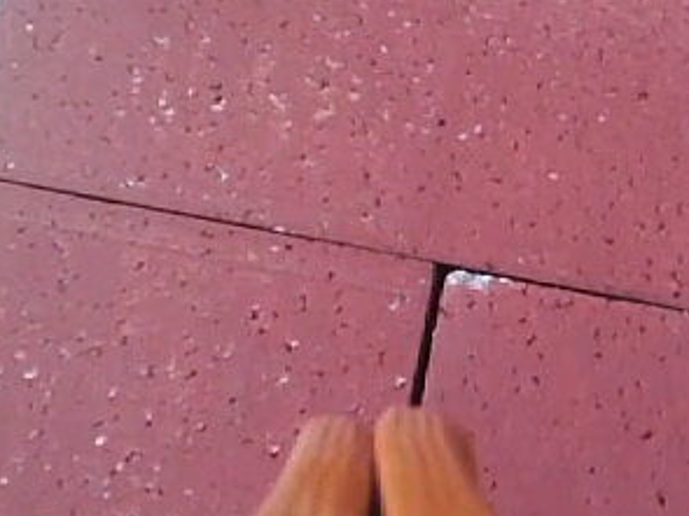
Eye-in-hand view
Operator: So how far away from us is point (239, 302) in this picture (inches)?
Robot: That's 11.1 inches.
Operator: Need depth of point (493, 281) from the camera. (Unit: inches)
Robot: 10.6 inches from the camera.
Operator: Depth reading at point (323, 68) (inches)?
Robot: 11.1 inches.
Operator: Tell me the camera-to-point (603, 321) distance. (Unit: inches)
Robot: The camera is 10.3 inches from point (603, 321).
